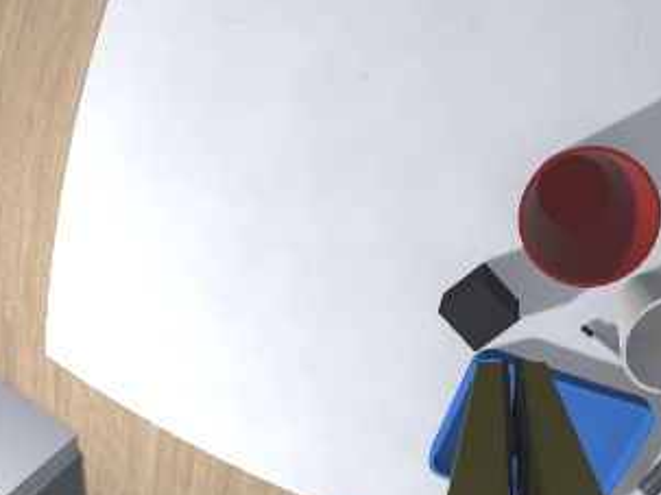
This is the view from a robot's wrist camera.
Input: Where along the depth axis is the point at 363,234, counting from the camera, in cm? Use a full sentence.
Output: The camera sees the point at 363,234 at a depth of 44.8cm.
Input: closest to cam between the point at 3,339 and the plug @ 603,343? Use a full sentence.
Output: The point at 3,339 and the plug @ 603,343 differ in depth, and the closer of them is the plug @ 603,343.
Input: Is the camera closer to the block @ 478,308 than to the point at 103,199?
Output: Yep.
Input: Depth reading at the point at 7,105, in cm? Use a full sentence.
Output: The point at 7,105 lies at roughly 140.7cm from the camera.
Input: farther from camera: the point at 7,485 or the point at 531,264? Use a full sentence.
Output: Of the point at 7,485 and the point at 531,264, the one with the larger depth is the point at 7,485.
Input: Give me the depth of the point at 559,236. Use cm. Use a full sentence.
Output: The camera is separated from the point at 559,236 by 37.7cm.
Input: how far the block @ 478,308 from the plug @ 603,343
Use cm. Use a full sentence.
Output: Between the block @ 478,308 and the plug @ 603,343, the distance is 10.9cm.
